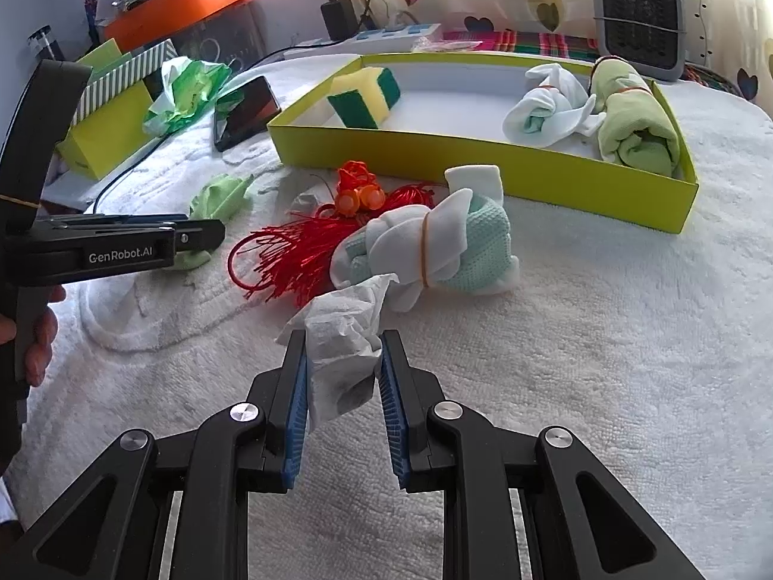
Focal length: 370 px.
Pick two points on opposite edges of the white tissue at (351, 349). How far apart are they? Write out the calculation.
True size ~ 3.7 cm
Opposite edges: (330, 292), (370, 397)
Size in pixels = sqrt((370 - 330)**2 + (397 - 292)**2) = 112 px
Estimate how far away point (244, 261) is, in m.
0.21
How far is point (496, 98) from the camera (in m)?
0.27
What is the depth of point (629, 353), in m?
0.11
